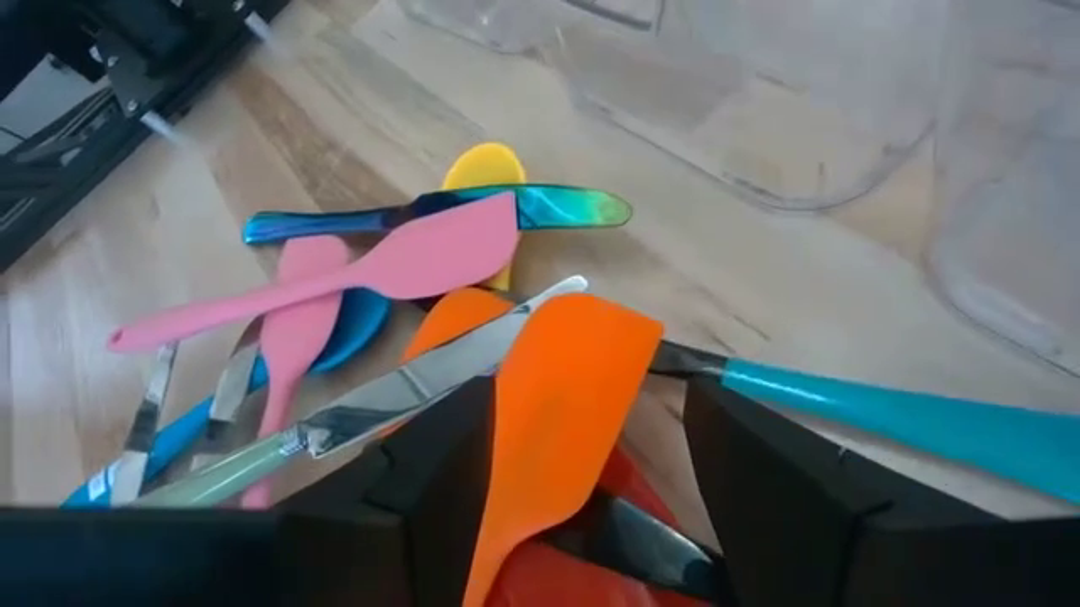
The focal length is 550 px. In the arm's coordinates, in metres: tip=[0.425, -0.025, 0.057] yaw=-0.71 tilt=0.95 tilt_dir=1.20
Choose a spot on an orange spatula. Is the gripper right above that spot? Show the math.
Orange spatula: at (566, 405)
Going straight down, the gripper lands at: (673, 471)
Error right in the image ≈ -0.018 m
Error up in the image ≈ 0.011 m
Image right, in the arm's axes = (cos(yaw), sin(yaw)) = (cos(-0.71), sin(-0.71)) = (0.758, -0.652)
Image up, in the arm's axes = (-sin(yaw), cos(yaw)) = (0.652, 0.758)
Move = error right * image right + error up * image up = -0.018 * (0.758, -0.652) + 0.011 * (0.652, 0.758) = (-0.006, 0.020) m
New position = tip + move = (0.425, -0.025) + (-0.006, 0.020) = (0.419, -0.005) m
Length of the move = sqrt((-0.006)^2 + 0.020^2) = 0.021 m
Lined up (within 0.02 m)? 0.021 >= 0.02, so no
